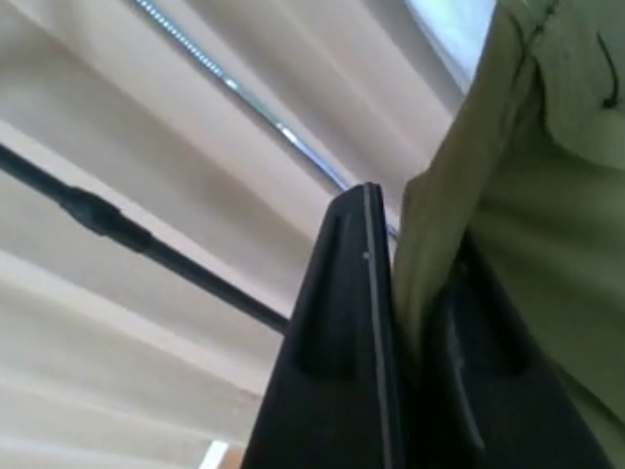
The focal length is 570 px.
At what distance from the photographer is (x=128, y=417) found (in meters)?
1.183

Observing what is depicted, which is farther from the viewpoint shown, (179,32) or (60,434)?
(60,434)

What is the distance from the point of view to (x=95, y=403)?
44.05 inches

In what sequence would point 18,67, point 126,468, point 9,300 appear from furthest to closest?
point 126,468
point 9,300
point 18,67

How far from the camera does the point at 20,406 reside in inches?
41.61

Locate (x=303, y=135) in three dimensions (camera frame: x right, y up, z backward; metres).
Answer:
(-0.013, 0.149, -0.861)

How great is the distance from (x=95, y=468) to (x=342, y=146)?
909 millimetres

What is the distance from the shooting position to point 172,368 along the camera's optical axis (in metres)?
1.179

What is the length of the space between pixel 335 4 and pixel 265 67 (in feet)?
0.418

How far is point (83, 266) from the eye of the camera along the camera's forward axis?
90.8 centimetres

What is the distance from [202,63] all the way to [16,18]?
211mm

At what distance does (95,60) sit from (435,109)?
0.514 meters

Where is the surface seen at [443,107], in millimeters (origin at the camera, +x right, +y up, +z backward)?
(216, 209, -924)

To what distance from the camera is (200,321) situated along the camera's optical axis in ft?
3.558

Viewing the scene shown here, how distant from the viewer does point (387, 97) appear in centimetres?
89.7

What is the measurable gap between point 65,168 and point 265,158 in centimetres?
28.1

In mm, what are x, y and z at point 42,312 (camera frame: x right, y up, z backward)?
(-446, -129, -969)

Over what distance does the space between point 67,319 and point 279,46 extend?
591 millimetres

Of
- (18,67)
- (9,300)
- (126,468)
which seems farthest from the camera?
(126,468)

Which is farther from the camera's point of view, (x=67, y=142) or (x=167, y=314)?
(x=167, y=314)

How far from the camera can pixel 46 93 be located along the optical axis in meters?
0.735

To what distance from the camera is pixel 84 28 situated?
695 mm
